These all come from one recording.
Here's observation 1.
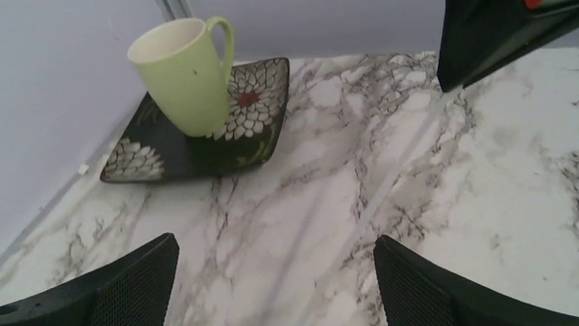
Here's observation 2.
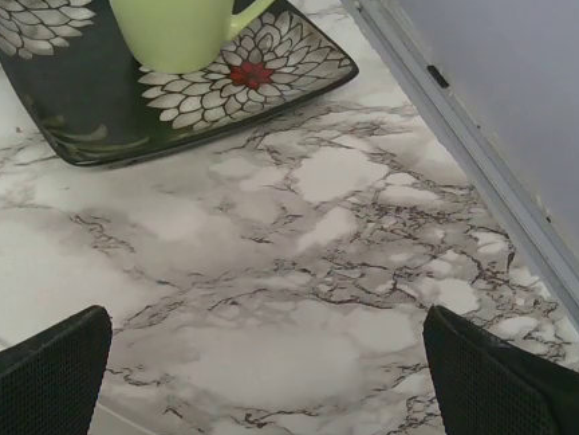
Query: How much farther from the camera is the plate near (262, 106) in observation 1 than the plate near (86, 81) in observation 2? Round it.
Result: 11 centimeters
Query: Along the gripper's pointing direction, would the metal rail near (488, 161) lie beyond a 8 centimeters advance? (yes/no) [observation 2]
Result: Yes
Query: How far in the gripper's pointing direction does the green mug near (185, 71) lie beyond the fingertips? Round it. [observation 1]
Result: Around 24 centimeters
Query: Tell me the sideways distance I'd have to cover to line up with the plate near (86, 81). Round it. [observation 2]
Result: 11 centimeters to the left
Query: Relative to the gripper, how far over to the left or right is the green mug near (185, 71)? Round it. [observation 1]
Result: 8 centimeters to the left
